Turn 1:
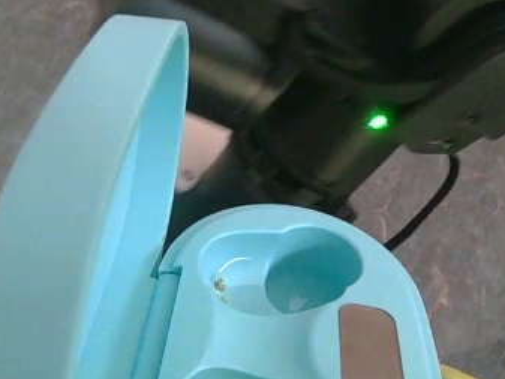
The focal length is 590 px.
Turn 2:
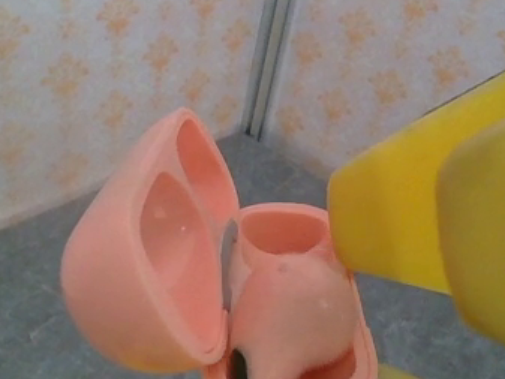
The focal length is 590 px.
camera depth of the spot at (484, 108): 9 cm
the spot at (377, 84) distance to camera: 83 cm
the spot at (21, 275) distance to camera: 63 cm
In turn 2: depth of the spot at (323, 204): 83 cm
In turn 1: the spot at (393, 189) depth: 54 cm
